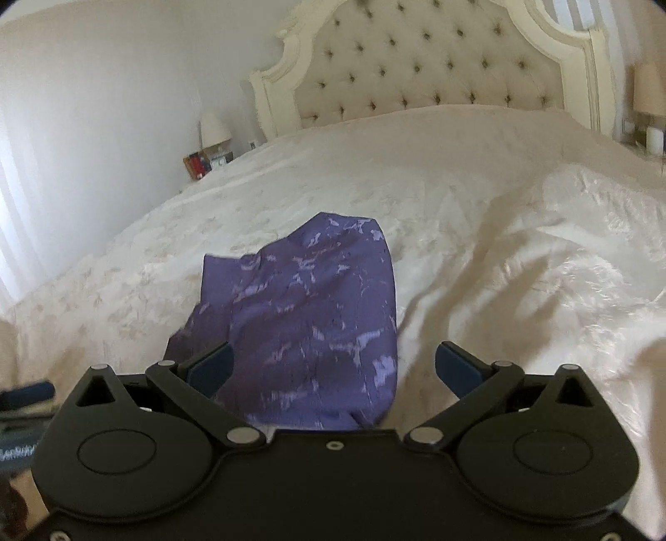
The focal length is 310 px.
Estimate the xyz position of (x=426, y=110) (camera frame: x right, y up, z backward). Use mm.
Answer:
(312, 615, -982)

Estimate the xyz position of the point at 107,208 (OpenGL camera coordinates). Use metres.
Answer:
(-1.235, 0.376, -1.273)

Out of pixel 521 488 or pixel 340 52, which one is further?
pixel 340 52

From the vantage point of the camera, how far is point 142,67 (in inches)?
46.67

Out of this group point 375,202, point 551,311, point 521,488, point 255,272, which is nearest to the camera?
point 521,488

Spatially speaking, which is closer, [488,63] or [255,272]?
[255,272]

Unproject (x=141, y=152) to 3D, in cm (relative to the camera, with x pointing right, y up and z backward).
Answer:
(-110.4, 70.9, -136.2)

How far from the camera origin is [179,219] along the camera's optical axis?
2.528 ft

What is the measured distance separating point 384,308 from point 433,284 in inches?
3.77

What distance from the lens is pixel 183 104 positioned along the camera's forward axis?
1.49 metres

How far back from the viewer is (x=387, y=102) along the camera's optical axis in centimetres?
108.1

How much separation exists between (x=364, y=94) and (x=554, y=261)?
1165 mm

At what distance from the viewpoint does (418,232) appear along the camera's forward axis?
0.42 m

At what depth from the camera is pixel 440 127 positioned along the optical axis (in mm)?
813

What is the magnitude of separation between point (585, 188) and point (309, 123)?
126.1 centimetres

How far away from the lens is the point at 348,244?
0.31 metres

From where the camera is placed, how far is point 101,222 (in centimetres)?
125.9

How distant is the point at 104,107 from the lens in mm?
1099

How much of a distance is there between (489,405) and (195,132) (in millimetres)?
2007

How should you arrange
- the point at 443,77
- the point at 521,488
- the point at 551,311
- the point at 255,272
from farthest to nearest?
the point at 443,77 > the point at 255,272 > the point at 551,311 > the point at 521,488

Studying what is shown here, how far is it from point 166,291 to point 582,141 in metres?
0.99

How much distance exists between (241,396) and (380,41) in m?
1.27

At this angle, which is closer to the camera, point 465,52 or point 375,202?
point 375,202
